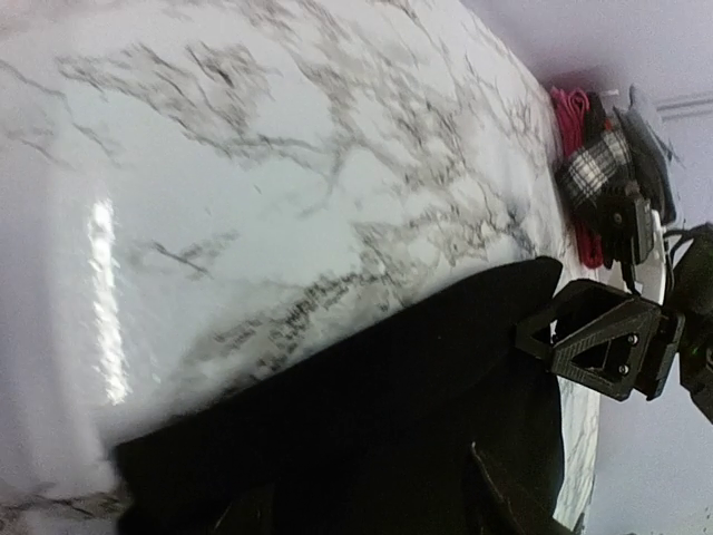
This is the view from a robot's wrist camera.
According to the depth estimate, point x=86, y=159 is 3.0 inches from the camera.
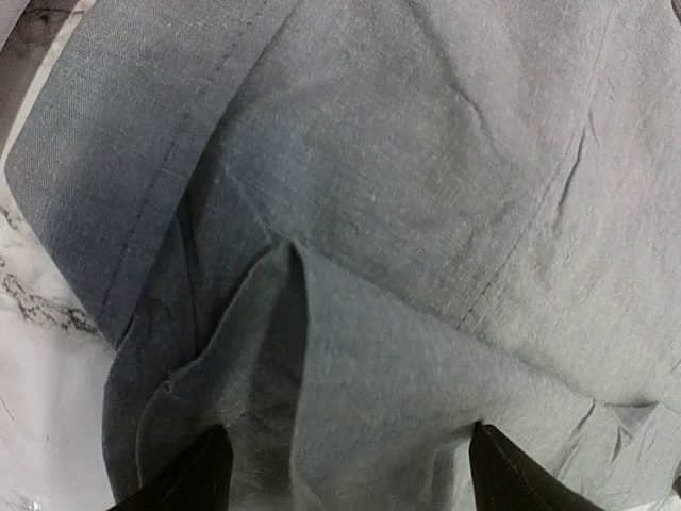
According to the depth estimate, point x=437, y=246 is 4.2 inches from the camera.
